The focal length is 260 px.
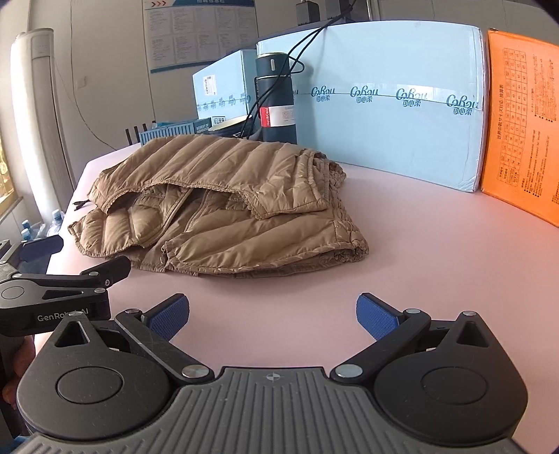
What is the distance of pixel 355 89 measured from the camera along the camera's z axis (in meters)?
0.397

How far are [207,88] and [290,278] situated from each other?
34.29 inches

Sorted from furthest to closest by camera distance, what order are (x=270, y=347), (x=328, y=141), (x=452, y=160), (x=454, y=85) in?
(x=328, y=141) > (x=452, y=160) > (x=454, y=85) > (x=270, y=347)

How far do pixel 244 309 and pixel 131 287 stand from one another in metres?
0.114

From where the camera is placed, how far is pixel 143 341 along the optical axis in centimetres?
6.7

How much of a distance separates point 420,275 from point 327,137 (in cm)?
37.0

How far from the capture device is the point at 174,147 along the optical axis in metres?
0.377

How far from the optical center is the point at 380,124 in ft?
1.308

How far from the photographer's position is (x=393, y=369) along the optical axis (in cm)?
5.3

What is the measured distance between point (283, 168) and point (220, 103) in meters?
0.615

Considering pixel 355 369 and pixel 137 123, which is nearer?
pixel 355 369

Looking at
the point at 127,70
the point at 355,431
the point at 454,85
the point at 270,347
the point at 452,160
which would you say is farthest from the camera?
the point at 127,70

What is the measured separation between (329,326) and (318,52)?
475 millimetres

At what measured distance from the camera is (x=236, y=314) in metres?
0.182

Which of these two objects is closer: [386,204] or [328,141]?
[386,204]

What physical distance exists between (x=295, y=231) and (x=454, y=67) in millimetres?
356

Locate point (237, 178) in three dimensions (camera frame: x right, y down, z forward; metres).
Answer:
(-0.038, -0.061, 0.295)

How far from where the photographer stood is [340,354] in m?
0.143

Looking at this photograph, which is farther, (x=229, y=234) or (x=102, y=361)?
(x=229, y=234)

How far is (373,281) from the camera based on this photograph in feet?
0.656

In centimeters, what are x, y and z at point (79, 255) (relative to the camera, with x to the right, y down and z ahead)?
(-24.4, 3.2, 26.9)

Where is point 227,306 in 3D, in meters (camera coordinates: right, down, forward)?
(-0.032, 0.057, 0.190)

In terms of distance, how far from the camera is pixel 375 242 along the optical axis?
0.812 ft
